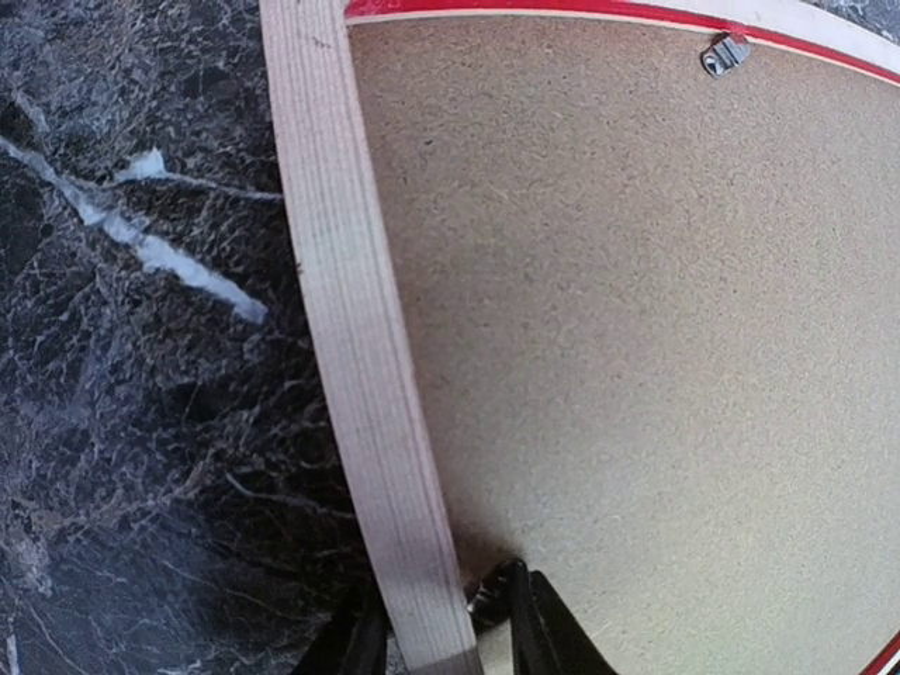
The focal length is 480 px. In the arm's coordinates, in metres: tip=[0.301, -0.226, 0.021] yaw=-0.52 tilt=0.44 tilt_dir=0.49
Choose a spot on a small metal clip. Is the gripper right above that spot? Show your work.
Small metal clip: pixel (488, 598)
Where the gripper would land: (449, 595)
Gap right in the image ≈ 0.011 m
Gap up in the image ≈ -0.007 m
Image right, in the arm's axes = (cos(yaw), sin(yaw)) = (cos(-0.52), sin(-0.52)) = (0.868, -0.497)
Image up, in the arm's axes = (-sin(yaw), cos(yaw)) = (0.497, 0.868)
Move = gap right * image right + gap up * image up = 0.011 * (0.868, -0.497) + (-0.007) * (0.497, 0.868) = (0.006, -0.012) m
Target = tip + move = (0.301, -0.226) + (0.006, -0.012) = (0.307, -0.238) m
Distance to move = sqrt(0.006^2 + (-0.012)^2) = 0.013 m
Lined up (within 0.02 m)? 0.013 < 0.02, so yes
